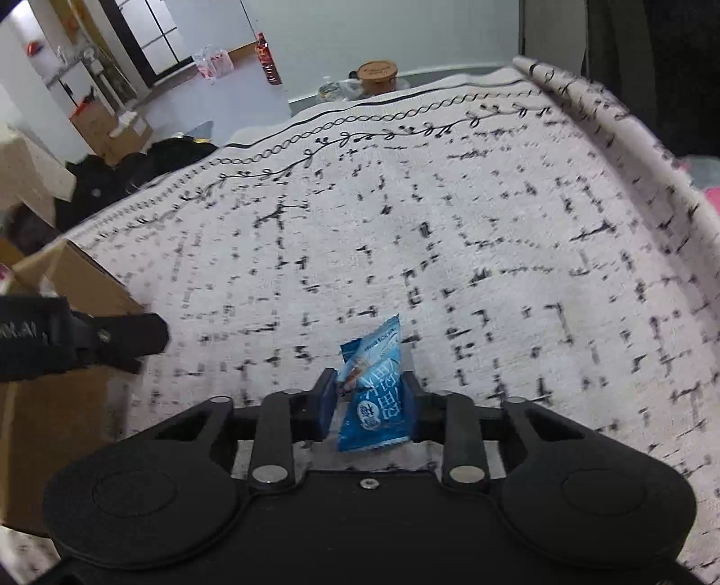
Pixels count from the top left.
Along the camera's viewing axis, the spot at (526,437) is 2.6 inches out.
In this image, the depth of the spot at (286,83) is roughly 40.7 inches.
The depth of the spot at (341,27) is 33.9 inches.
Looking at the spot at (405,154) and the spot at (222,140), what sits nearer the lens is the spot at (405,154).
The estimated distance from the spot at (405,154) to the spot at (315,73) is 42.3 inches.
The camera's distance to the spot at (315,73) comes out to 39.7 inches.
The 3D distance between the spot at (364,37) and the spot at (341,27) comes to 3.4 inches.
